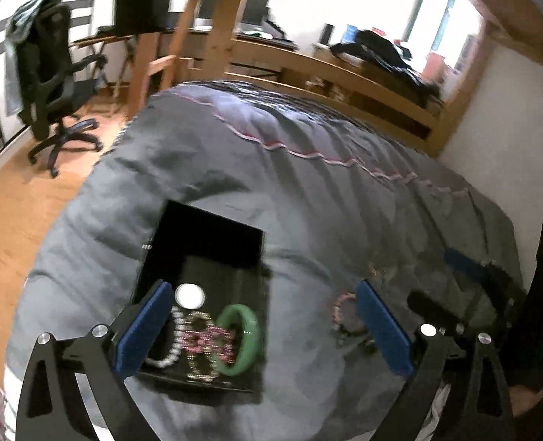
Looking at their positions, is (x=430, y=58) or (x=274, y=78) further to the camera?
(x=274, y=78)

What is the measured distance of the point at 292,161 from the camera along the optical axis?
1.400ft

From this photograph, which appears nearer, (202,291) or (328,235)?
(202,291)

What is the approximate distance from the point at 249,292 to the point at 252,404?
0.120 metres

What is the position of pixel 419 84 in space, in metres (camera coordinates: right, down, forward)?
(0.649, -0.593, 0.728)

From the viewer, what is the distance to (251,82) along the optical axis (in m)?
0.753

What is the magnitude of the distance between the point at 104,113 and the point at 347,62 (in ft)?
5.821

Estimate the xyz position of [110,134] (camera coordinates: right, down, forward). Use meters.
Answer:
(-1.079, -0.580, 1.202)

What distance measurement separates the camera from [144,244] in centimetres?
22.8

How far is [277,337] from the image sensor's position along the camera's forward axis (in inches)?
9.03

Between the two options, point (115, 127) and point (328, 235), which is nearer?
point (328, 235)

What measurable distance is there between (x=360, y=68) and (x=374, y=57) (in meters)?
0.084

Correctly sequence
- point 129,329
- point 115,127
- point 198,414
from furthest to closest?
point 115,127
point 198,414
point 129,329

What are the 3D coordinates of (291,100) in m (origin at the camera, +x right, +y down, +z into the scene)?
(0.073, -0.435, 0.759)

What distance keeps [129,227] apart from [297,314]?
214mm

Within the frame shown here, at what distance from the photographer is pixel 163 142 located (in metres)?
0.253

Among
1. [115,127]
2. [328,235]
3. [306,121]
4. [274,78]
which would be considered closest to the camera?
[328,235]

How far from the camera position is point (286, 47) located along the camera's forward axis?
1.231 m

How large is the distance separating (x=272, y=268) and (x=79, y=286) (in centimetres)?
22.3

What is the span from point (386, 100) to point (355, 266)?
0.786 meters

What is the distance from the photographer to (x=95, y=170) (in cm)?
21.5

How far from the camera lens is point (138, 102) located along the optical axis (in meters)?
0.501

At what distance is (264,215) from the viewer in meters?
0.324
